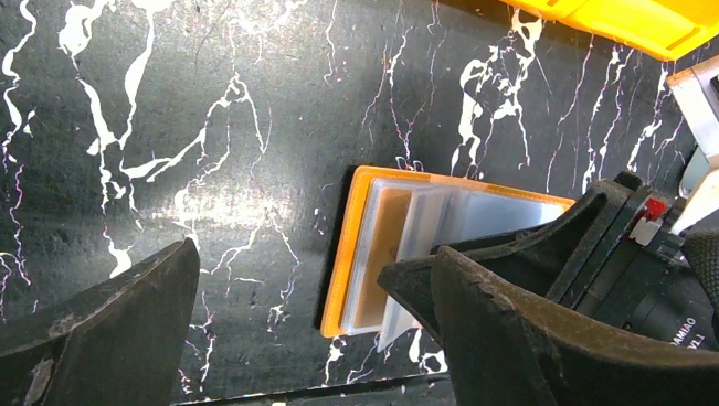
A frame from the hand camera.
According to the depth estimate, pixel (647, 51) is 329 mm from the camera.
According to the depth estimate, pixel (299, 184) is 257 mm from the camera.
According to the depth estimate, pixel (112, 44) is 195 mm from the camera.
